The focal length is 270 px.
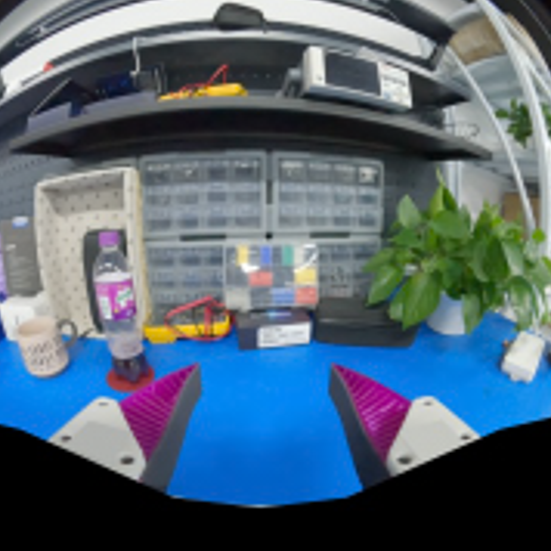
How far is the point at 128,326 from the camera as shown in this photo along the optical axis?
343 mm

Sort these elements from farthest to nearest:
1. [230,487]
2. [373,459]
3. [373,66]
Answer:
1. [373,66]
2. [230,487]
3. [373,459]

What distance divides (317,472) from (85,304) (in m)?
0.603

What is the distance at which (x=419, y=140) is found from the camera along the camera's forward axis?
0.523 metres

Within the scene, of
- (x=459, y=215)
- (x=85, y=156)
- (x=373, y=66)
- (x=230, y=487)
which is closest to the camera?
(x=230, y=487)

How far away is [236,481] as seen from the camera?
8.80 inches

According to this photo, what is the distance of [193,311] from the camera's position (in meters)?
0.546

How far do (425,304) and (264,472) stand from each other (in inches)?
13.55

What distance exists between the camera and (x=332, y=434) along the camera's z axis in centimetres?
29.5

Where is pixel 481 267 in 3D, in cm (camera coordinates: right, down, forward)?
(34.0, -0.7, 34.7)

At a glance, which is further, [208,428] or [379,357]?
[379,357]

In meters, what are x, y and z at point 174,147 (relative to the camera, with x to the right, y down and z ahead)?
(-0.268, -0.345, 0.635)

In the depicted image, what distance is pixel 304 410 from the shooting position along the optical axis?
0.345m

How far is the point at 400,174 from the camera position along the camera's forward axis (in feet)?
2.462

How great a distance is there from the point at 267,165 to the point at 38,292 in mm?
634

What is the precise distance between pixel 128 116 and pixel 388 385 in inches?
24.47

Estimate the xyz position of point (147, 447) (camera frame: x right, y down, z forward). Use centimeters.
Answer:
(-4.4, 6.2, 7.3)

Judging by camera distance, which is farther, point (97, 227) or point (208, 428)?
point (97, 227)

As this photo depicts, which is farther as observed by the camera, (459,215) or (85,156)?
(85,156)

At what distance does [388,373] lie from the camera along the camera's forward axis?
1.370ft

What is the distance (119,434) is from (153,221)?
20.87 inches

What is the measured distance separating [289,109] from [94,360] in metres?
0.573

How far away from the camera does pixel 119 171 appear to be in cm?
40.9
